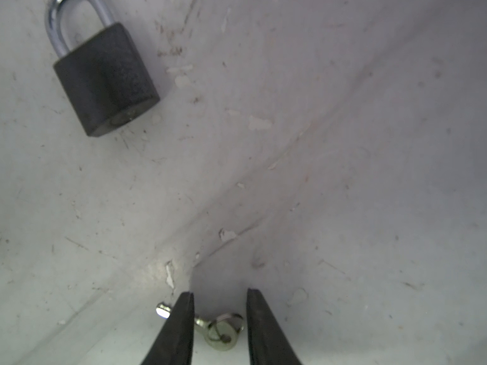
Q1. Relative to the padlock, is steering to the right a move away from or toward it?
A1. Away from.

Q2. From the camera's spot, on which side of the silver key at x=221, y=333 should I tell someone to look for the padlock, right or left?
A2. Left.

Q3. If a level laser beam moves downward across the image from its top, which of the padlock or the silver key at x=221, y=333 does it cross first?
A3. The padlock.

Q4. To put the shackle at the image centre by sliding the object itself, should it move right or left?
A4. Right.

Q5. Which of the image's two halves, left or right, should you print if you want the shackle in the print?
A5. Left.

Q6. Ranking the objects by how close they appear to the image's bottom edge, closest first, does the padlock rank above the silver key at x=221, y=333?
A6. No.

